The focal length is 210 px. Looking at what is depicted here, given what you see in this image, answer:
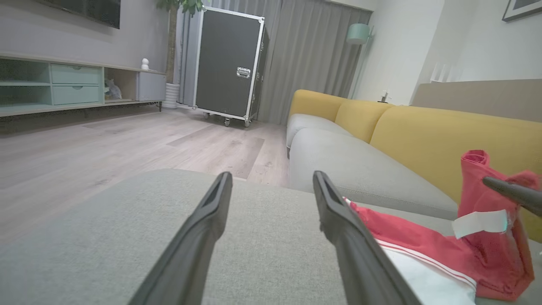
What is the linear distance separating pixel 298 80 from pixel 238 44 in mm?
1431

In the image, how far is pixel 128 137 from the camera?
1621 millimetres

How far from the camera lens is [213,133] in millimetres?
2246

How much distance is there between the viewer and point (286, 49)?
340.1 cm

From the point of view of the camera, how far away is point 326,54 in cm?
339.4

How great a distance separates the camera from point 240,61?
96.03 inches

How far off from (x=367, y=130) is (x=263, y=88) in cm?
232.7

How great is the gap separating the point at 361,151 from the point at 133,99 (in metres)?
2.39

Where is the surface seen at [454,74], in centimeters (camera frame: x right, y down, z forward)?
(148.2, -70.1, 159.8)

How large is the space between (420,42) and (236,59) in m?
1.85

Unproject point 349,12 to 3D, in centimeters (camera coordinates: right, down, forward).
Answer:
(124.6, -236.9, 320.4)

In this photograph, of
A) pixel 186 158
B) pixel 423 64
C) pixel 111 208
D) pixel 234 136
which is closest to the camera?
pixel 111 208

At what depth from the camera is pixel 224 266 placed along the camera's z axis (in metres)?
0.23

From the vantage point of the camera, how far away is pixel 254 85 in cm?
259.2

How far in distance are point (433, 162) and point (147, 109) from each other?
123.03 inches

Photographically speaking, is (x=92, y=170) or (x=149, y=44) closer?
(x=92, y=170)

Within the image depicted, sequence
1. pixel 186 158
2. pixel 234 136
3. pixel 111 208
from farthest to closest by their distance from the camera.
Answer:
pixel 234 136, pixel 186 158, pixel 111 208

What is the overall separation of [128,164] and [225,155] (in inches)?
26.45

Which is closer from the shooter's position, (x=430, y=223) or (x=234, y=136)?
(x=430, y=223)

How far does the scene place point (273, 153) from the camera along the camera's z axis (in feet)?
6.64

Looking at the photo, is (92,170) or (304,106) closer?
(92,170)

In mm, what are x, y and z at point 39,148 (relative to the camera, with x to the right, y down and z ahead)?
(-1357, -73, 1147)

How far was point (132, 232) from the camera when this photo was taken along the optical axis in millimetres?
262
